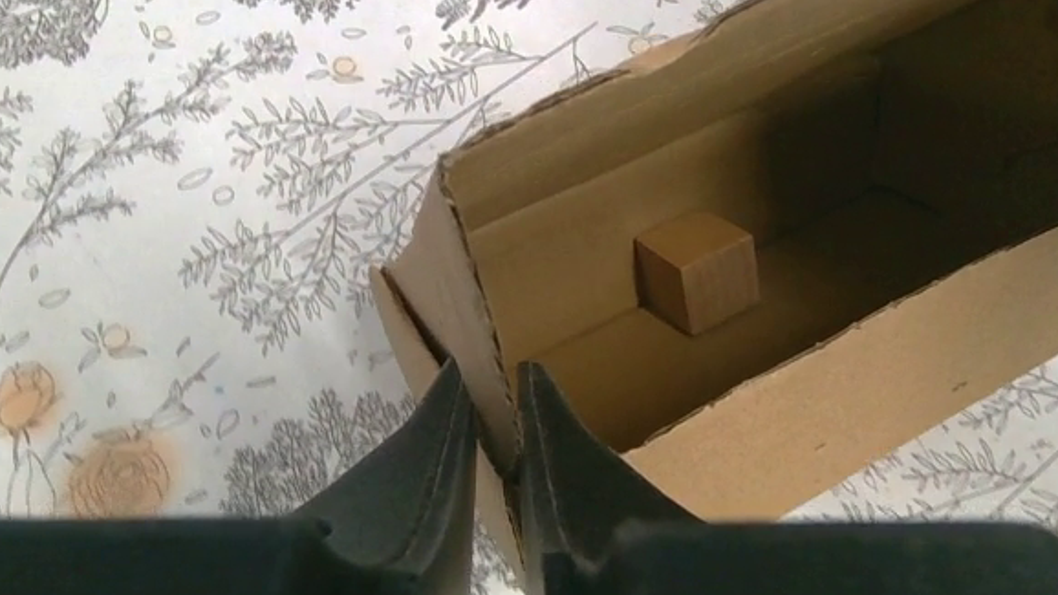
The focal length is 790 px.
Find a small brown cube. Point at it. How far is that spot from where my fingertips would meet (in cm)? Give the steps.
Where the fingertips would meet: pixel (503, 379), depth ≈ 14.9 cm
Small brown cube: pixel (696, 273), depth ≈ 22.7 cm
Forward = object depth - fingertip depth = 22.7 - 14.9 = 7.8 cm
Right of the fingertips ≈ 5.5 cm
Down from the fingertips ≈ -2.0 cm
Total distance = √(forward² + right² + down²) = √(7.8² + 5.5² + (-2.0)²) = 9.8 cm
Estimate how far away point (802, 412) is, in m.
0.161
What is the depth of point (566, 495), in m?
0.086
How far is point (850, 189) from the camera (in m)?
0.261
